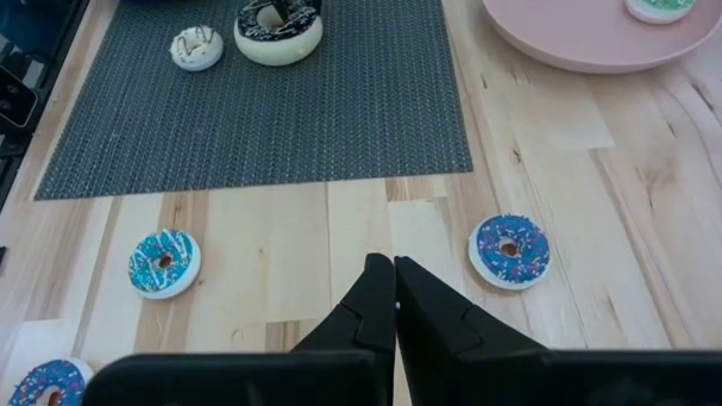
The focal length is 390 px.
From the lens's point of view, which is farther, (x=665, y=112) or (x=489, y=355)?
(x=665, y=112)

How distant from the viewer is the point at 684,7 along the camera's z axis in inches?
12.65

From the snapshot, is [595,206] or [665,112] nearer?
[595,206]

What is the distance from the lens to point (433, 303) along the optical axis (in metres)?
0.076

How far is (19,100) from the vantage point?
1.109ft

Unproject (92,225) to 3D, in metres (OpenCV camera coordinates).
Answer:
(-0.212, 0.018, 0.298)

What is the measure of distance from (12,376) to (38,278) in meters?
0.068

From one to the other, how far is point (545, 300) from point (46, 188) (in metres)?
0.395

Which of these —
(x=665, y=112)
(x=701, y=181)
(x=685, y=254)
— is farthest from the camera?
(x=665, y=112)

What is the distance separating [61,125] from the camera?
352 millimetres

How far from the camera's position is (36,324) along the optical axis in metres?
0.264

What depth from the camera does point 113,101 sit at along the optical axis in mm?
360

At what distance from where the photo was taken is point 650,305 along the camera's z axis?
236mm

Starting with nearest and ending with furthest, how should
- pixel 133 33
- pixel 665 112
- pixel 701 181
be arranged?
1. pixel 701 181
2. pixel 665 112
3. pixel 133 33

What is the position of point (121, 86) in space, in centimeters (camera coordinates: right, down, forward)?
(-23.3, -11.3, 36.9)

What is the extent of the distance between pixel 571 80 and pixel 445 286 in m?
0.310

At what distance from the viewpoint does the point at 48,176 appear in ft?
1.063

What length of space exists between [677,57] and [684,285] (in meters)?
0.173

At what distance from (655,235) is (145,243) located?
34.7 cm

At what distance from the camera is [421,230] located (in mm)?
272

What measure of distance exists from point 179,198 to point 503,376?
1.001 feet

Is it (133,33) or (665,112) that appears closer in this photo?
(665,112)

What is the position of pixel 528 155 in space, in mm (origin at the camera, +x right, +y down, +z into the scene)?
(127, -36, 293)
